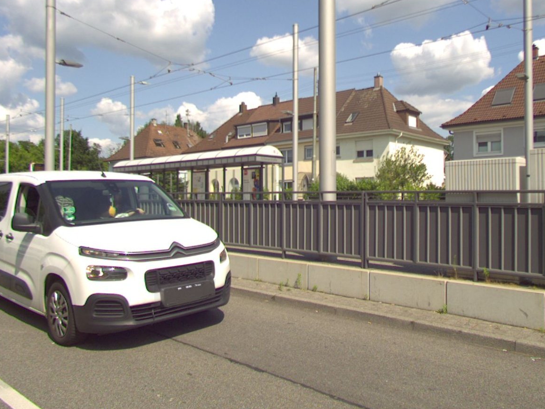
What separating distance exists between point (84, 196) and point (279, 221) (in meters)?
3.43

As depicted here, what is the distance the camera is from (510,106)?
29573mm

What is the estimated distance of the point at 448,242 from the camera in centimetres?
519

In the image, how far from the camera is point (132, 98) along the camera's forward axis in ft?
100

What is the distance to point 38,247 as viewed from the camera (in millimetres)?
5001

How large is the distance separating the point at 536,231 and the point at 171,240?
3669 millimetres

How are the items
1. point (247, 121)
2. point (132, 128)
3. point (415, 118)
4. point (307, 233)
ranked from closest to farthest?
point (307, 233), point (132, 128), point (415, 118), point (247, 121)

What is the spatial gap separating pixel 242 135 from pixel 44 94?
112ft

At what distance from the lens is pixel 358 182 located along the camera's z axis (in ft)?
121

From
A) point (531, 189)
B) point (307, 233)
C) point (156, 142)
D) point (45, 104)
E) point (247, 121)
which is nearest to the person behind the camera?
point (531, 189)

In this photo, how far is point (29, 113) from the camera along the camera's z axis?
26477mm

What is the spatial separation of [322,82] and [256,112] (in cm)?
4480

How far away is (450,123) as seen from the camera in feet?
102

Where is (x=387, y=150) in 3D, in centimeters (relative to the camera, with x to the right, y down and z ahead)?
(863, -394, 3481)

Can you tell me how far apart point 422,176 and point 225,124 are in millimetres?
27296

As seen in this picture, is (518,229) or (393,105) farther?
(393,105)

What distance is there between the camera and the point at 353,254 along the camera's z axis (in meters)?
6.02

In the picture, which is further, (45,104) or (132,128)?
(132,128)

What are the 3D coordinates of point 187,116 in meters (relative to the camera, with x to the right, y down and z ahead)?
(-11.90, -12.10, 66.78)

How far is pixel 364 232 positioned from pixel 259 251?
7.76 ft

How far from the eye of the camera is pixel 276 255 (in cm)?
731

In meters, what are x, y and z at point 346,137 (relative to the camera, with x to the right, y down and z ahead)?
(5.87, -5.13, 36.92)

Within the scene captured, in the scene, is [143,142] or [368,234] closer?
[368,234]
